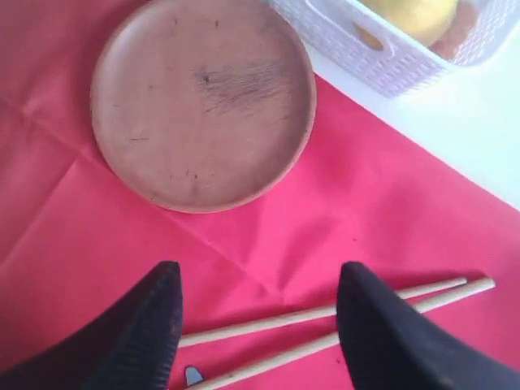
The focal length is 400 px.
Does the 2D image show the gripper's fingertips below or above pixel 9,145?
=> below
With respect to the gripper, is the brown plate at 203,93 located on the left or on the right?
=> left
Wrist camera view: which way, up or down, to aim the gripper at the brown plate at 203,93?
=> up
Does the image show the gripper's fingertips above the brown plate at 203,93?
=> no
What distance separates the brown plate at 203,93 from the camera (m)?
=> 0.279 m
